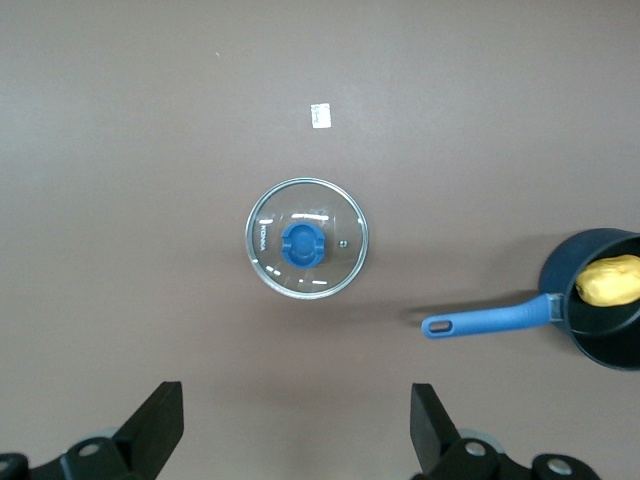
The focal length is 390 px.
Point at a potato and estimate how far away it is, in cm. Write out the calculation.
Pixel: (610, 279)
Opposite edges: (605, 258), (613, 306)
Apparent size = sqrt((613 - 605)^2 + (306 - 258)^2) = 49 px
Actual size: about 6.1 cm
Distance = focal length * actual size / apparent size = 390 * 6.1 / 49 = 48.6 cm
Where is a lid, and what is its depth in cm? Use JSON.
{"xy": [306, 238], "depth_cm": 49.7}
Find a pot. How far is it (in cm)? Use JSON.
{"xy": [565, 273], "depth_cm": 47.1}
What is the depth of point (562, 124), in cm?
49.4
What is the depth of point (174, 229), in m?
0.558
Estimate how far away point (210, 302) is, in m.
0.574
